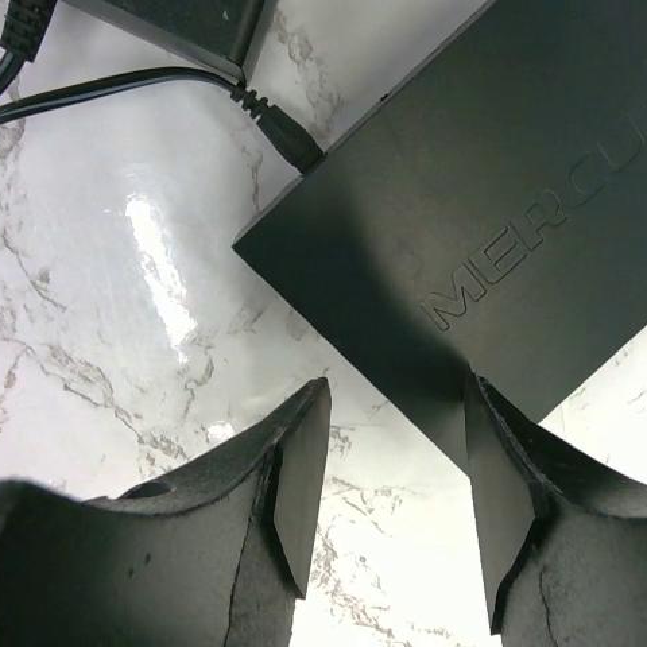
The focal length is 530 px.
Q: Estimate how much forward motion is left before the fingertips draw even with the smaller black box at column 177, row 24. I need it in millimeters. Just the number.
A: 29
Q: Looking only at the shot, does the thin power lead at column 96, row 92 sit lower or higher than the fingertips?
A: Higher
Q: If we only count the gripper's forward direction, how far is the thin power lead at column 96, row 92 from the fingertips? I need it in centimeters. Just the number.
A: 3.8
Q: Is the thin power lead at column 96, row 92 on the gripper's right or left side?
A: left
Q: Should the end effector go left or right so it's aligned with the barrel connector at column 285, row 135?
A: left
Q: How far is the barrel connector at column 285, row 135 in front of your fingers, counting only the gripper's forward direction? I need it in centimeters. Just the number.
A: 3.2
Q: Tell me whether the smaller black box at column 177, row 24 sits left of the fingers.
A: Yes
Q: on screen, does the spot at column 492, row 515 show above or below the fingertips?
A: Below
